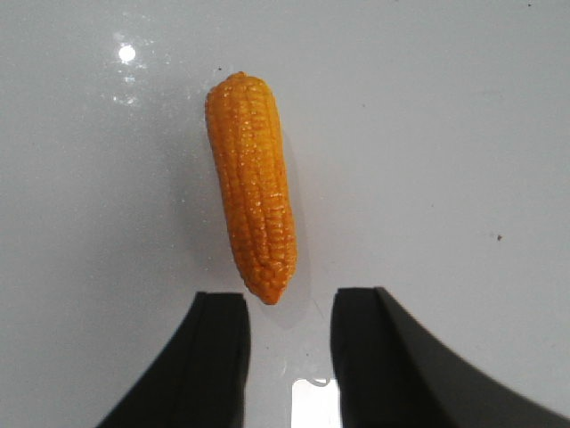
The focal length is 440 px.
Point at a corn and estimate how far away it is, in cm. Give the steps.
Position in the image: (242, 116)
Opposite edges: (235, 73), (271, 303)
Span in the image = √((271 - 235)² + (303 - 73)²) = 233 px
True span ≈ 13.7 cm
Depth = focal length · true span / span in the image = 440 · 13.7 / 233 = 25.9 cm
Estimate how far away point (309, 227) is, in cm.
28.3
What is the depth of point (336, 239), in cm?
28.3
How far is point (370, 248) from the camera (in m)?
0.28
